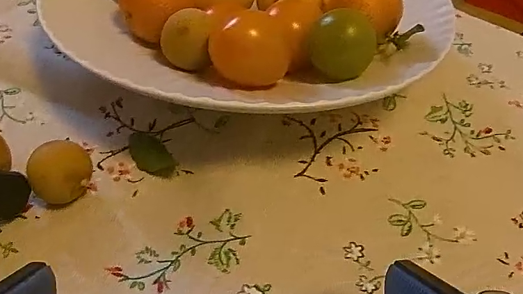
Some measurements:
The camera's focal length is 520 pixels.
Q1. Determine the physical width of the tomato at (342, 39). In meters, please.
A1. It measures about 0.029 meters.

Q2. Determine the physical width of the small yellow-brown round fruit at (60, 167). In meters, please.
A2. It measures about 0.026 meters.

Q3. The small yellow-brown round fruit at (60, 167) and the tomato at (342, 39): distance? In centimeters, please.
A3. 12.2 centimeters

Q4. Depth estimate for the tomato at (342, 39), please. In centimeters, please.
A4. About 20.2 centimeters from the camera.

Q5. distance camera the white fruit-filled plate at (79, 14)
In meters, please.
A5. It's about 0.237 meters away.

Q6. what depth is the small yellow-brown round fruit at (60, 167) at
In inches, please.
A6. Around 7.4 inches.

